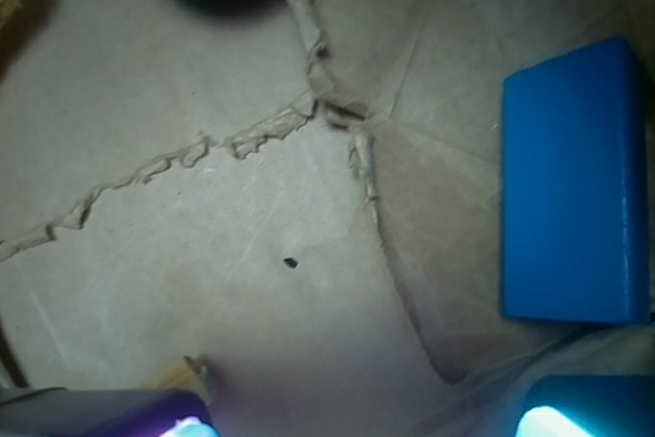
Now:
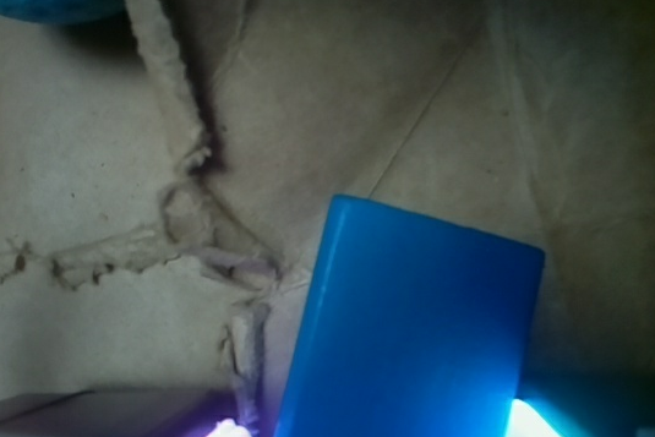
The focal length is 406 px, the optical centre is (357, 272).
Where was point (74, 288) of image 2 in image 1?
[243, 157]
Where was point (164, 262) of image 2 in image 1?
[297, 128]
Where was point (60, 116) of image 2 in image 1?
[210, 57]
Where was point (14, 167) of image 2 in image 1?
[186, 92]
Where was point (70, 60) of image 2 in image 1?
[208, 22]
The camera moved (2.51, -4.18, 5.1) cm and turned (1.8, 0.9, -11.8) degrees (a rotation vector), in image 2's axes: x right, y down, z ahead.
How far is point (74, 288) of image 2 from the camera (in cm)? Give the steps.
In image 1: (243, 157)
Lens distortion: too large to triangulate
Estimated depth: about 7.6 cm
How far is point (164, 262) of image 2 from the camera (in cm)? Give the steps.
In image 1: (297, 128)
Lens distortion: small
Corrected for the turn = (297, 128) rotated by (-1.8, -0.9, 11.8) degrees = (320, 132)
Disparity in x = 320 - 164 = 156 px
Pixels from centre = 320 - 357 = -37 px
Depth = (focal length * move right - pixels from centre * move ahead) / disparity = (406 * 2.51 - (-37) * 5.1) / 156 = (1019.06 - (-188.7)) / 156 = 1207.76 / 156 = 7.7 cm
